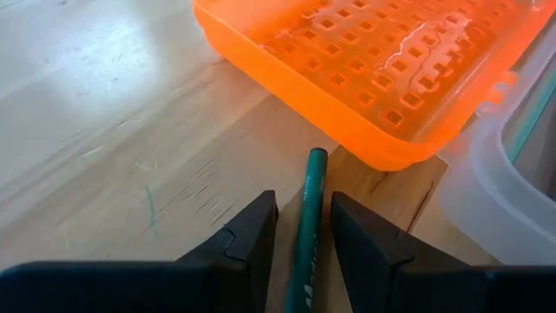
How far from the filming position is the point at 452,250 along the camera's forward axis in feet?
0.35

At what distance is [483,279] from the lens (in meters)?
0.04

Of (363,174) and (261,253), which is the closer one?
(261,253)

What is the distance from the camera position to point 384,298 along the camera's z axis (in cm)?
6.7

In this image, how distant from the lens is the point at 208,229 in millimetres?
108

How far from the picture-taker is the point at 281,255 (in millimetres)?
100

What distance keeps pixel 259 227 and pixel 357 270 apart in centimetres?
3.2

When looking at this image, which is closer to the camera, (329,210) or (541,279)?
(541,279)

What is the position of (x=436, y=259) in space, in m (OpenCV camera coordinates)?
(0.033, 0.021, 0.060)

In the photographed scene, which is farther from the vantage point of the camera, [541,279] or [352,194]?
[352,194]

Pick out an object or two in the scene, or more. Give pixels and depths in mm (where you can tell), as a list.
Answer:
- green pencil (312, 209): 100 mm
- orange lid (365, 69)

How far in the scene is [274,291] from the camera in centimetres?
9.5

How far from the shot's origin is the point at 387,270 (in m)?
0.06

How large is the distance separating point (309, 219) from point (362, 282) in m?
0.03

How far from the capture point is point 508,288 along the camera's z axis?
3.6 centimetres

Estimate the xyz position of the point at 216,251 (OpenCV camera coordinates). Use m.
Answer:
(-0.014, 0.021, 0.063)

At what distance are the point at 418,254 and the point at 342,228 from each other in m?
0.03
